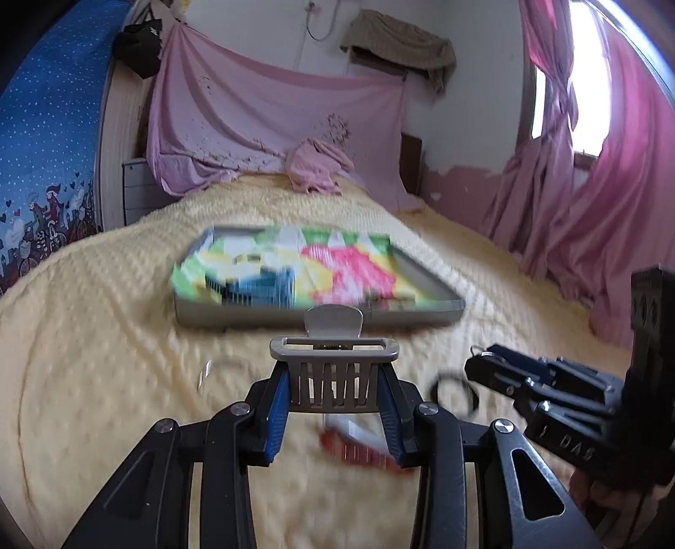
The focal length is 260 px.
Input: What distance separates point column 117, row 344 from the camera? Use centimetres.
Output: 16.6 cm from the camera.
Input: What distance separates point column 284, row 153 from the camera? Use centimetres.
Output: 126.8 cm from the camera.
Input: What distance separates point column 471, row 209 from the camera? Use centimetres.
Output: 127.8 cm from the camera.
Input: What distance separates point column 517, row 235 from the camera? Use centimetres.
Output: 90.8 cm from the camera.
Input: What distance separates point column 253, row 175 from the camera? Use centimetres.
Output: 115.5 cm from the camera.
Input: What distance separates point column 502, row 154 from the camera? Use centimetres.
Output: 99.5 cm from the camera.
